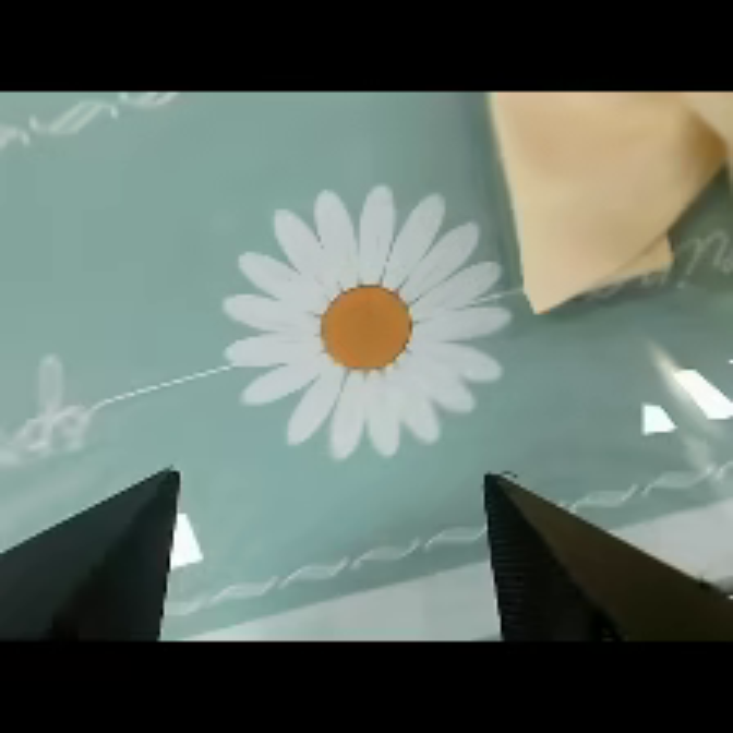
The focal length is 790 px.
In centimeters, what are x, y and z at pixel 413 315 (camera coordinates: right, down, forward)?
(3.0, -2.7, 33.0)

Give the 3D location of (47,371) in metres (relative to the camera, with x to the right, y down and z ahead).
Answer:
(-0.122, -0.003, 0.326)

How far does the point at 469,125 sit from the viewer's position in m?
0.305

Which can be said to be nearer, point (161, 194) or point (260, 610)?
point (161, 194)

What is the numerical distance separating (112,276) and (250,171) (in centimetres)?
6.9

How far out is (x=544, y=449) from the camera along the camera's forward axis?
1.176ft

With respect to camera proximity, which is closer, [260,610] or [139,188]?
[139,188]

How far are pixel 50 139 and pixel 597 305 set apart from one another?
230 millimetres

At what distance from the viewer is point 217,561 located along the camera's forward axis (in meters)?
0.368

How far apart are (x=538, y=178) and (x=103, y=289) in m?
0.176

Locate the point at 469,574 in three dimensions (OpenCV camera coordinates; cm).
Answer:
(6.2, 9.5, 38.1)

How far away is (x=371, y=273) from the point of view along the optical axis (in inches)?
12.66

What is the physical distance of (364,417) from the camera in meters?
0.344

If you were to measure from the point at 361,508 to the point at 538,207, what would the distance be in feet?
0.506

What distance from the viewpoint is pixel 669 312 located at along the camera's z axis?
33.9 centimetres

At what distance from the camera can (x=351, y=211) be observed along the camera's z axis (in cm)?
31.2

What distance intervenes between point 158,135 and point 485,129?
0.126m

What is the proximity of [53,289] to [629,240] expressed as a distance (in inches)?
9.03

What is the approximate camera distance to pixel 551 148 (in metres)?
0.297

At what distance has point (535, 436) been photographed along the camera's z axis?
1.167 feet
